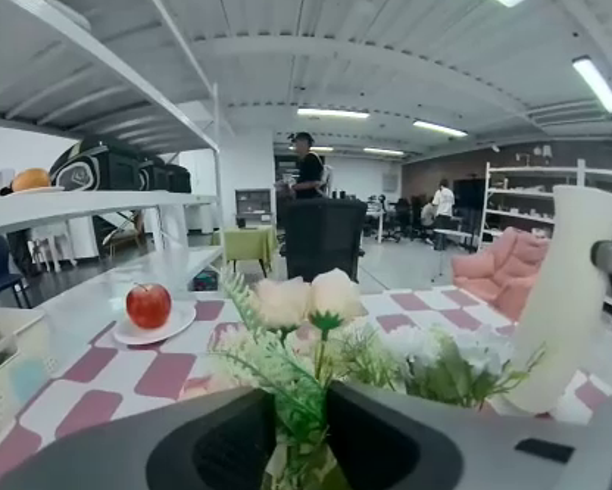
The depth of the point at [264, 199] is 514.1cm.
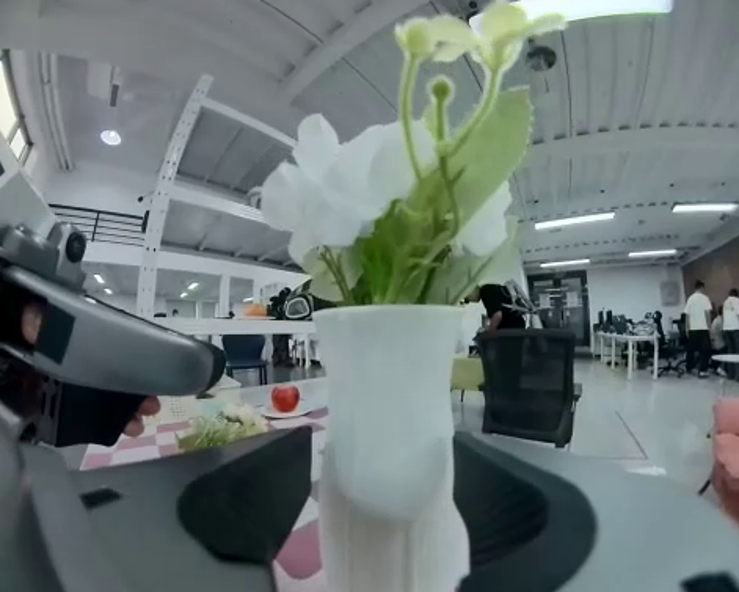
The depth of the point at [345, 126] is 203.4cm.
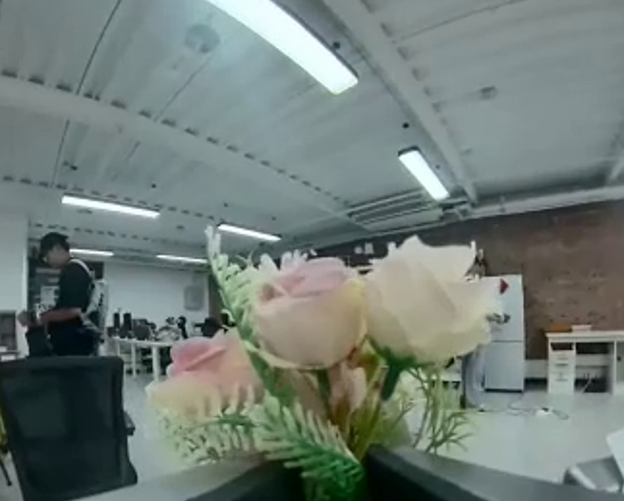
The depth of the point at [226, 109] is 247.7cm.
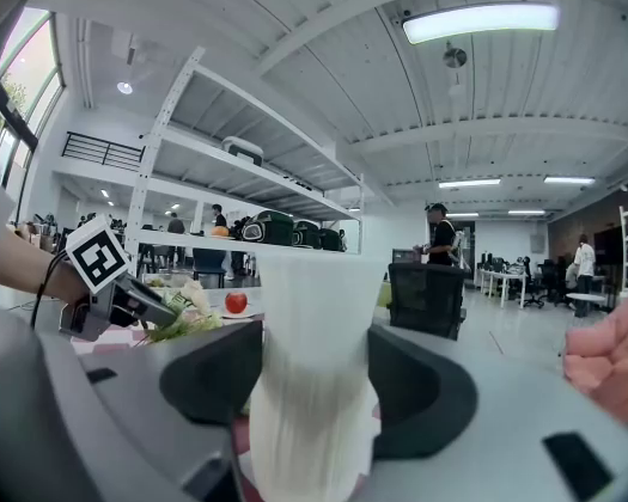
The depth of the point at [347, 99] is 175.5cm.
